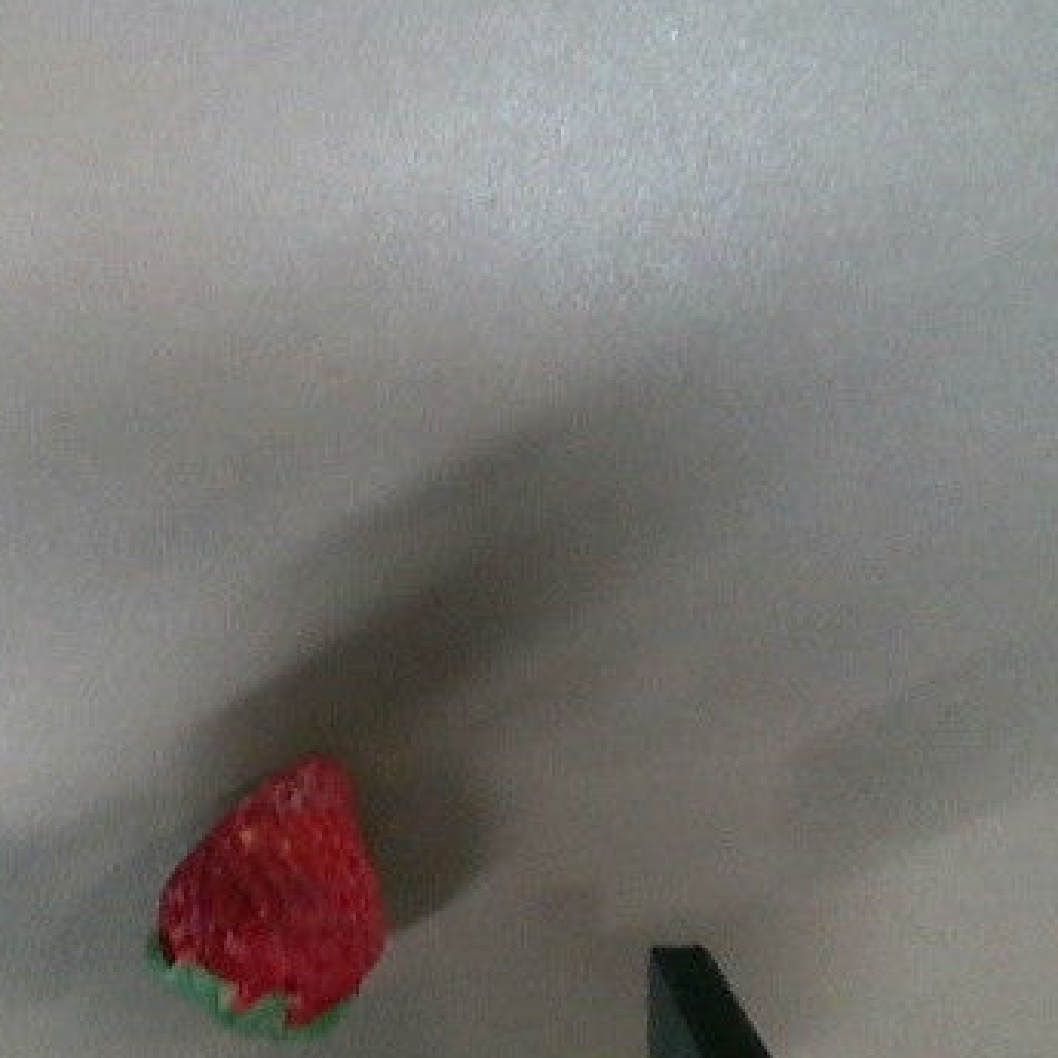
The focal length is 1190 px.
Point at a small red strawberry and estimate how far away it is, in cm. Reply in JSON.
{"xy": [271, 912], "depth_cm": 16.5}
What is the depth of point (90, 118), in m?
0.162
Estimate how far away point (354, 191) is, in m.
0.160
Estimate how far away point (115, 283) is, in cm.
16.5
